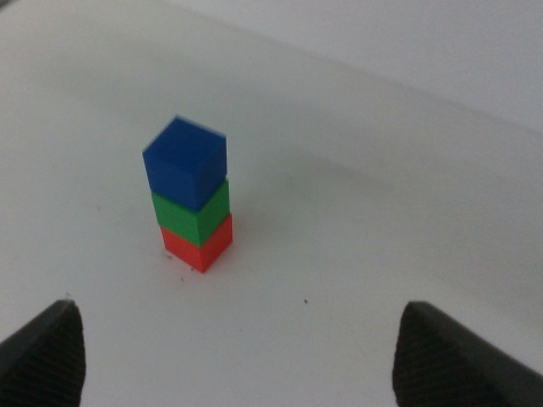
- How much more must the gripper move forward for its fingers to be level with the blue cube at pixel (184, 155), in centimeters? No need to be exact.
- 30cm
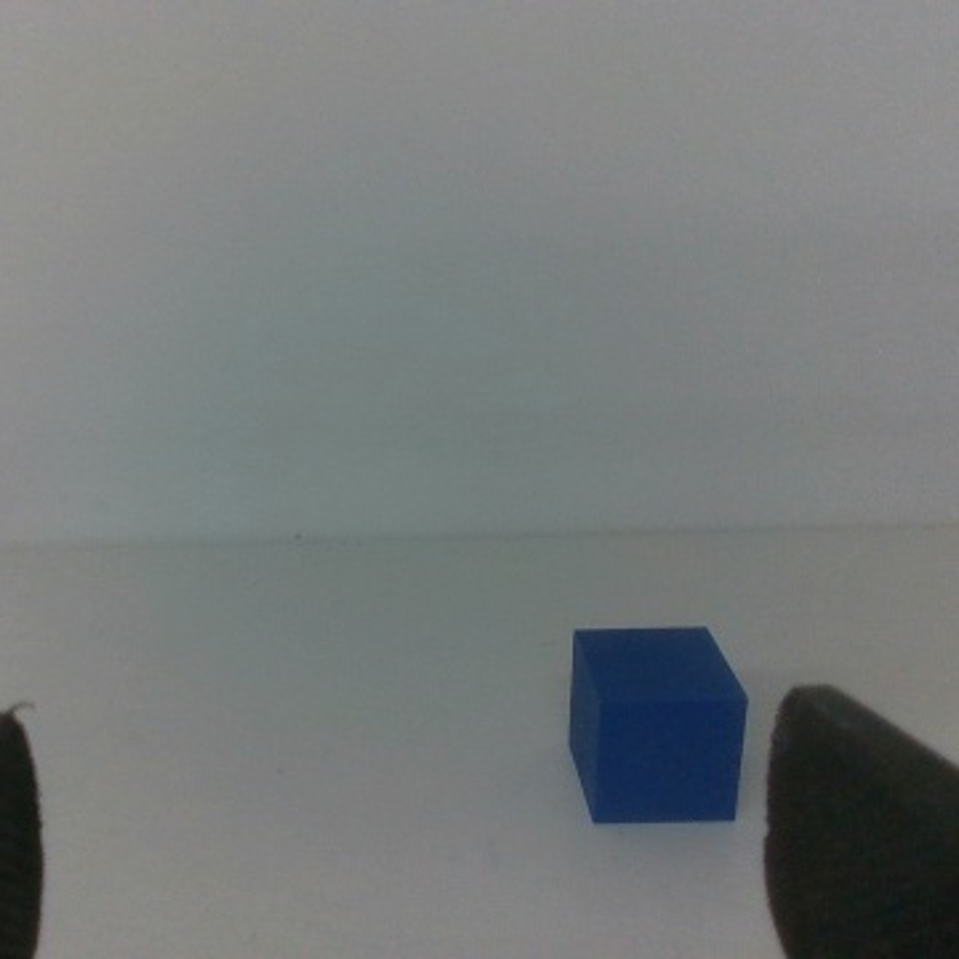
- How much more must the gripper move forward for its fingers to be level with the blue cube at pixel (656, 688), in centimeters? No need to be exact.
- 26cm
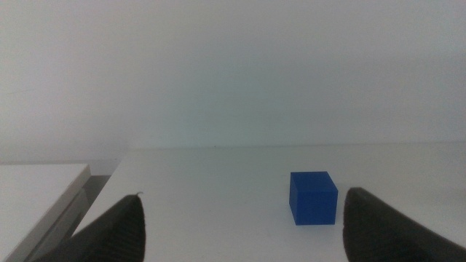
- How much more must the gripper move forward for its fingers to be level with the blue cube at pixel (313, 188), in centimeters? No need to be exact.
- 26cm
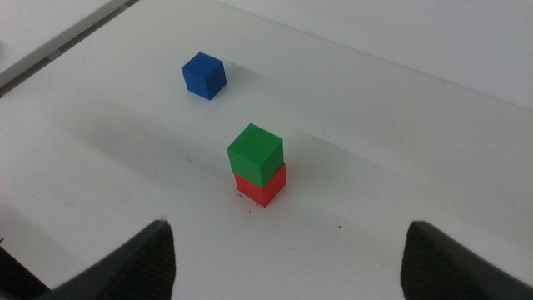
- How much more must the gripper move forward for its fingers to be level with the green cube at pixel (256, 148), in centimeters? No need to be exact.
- 33cm
